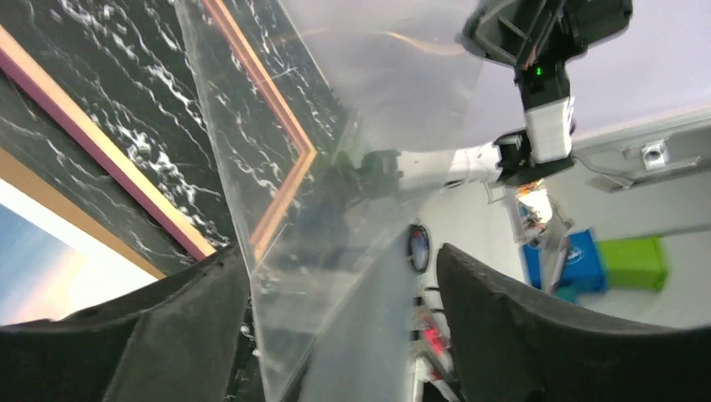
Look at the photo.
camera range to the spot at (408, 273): 105.4 centimeters
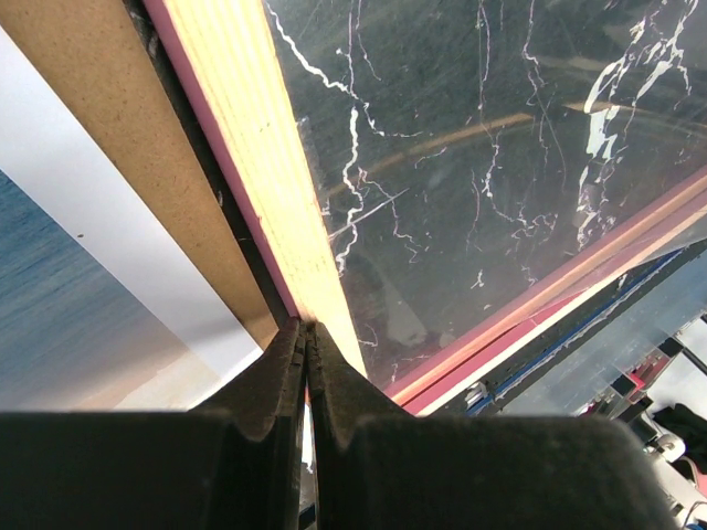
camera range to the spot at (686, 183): 32.6 centimeters
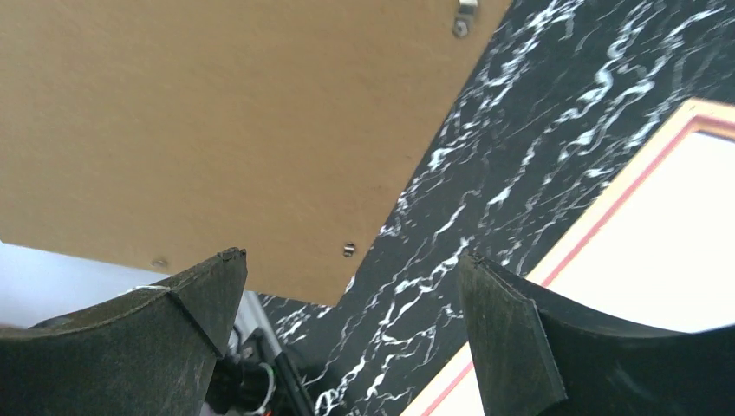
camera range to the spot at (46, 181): 26.4 centimeters
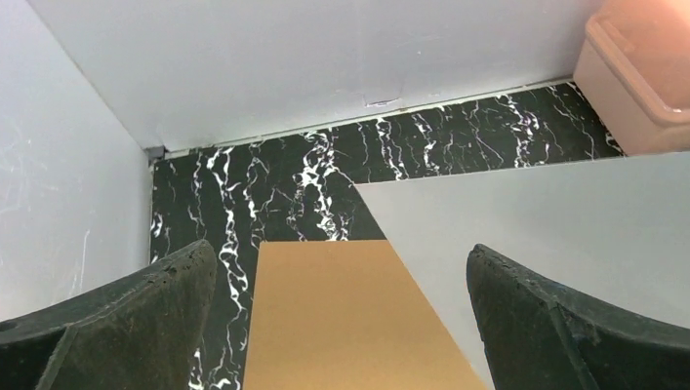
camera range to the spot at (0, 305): 34.0 centimeters
